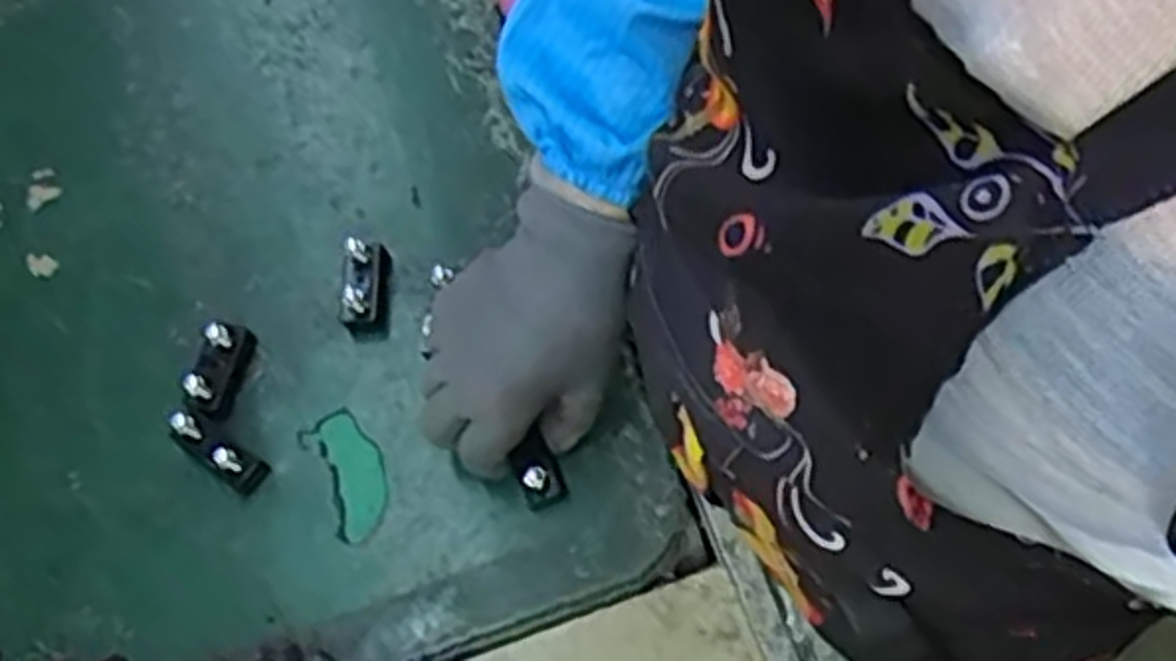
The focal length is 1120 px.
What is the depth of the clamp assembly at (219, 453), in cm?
57.6
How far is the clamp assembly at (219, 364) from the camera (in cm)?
59.5
